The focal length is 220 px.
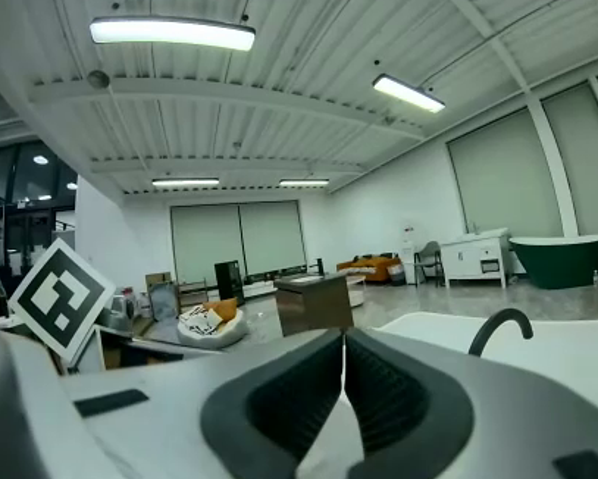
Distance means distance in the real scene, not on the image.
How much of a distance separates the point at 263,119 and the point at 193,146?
1.337 metres

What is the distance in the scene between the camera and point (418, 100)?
208.4 centimetres

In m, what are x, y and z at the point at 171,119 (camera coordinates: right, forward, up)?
(-1.760, 2.590, 1.524)

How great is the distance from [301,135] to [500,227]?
143.59 inches

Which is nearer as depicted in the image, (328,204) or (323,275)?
(323,275)

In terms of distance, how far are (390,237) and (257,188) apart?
3606mm

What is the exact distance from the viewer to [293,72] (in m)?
2.015

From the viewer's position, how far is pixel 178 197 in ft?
17.217

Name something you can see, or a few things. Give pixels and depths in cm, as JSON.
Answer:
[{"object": "spout", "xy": [519, 318], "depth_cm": 30.8}]

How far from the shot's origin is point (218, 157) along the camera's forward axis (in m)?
3.901

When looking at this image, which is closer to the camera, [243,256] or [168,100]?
[168,100]

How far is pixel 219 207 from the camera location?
5.516 meters

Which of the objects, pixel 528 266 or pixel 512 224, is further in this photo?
pixel 512 224

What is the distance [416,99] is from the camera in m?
2.056

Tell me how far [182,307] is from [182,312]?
0.140 m

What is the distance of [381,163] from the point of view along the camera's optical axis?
453.4 centimetres

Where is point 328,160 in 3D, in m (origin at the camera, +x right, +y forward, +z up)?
(0.615, 4.643, 1.726)

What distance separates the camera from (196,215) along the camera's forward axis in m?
5.364
